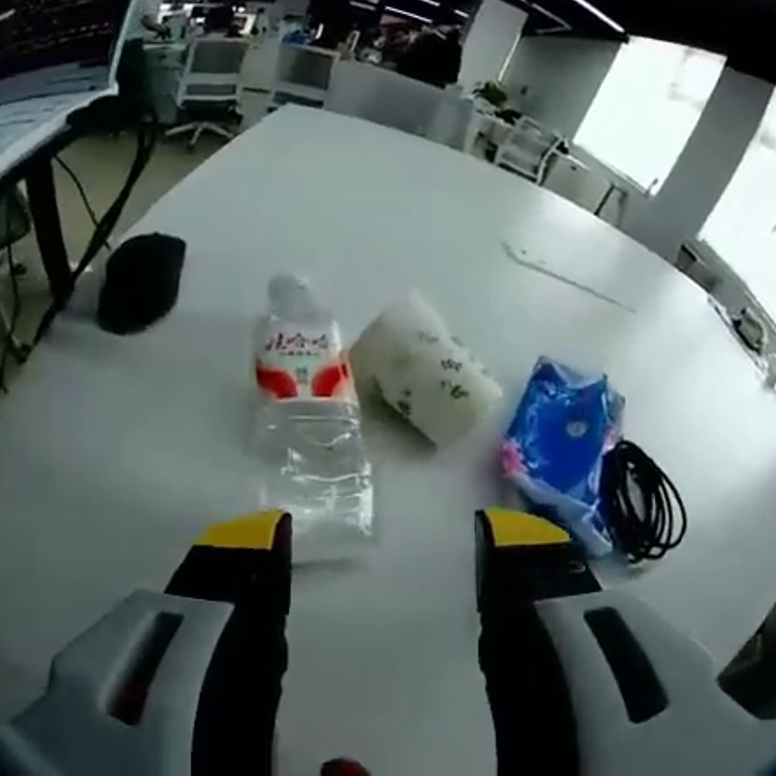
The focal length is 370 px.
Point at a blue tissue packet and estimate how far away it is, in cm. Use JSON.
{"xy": [566, 442], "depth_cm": 23.4}
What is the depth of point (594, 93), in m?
3.144
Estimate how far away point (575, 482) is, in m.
0.199
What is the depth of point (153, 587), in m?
0.122
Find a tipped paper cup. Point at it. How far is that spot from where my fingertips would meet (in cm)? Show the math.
Where the fingertips would meet: pixel (376, 495), depth ≈ 12.4 cm
Tipped paper cup: pixel (426, 388), depth ≈ 19.7 cm
Ahead = object depth − fingertip depth = 19.7 − 12.4 = 7.3 cm
Right of the fingertips ≈ 2.5 cm
Down from the fingertips ≈ -3.1 cm
Total distance = √(ahead² + right² + down²) = √(7.3² + 2.5² + (-3.1)²) = 8.3 cm
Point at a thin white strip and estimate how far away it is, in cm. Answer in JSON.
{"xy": [570, 277], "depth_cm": 51.9}
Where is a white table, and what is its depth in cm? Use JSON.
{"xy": [391, 183], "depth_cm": 53.9}
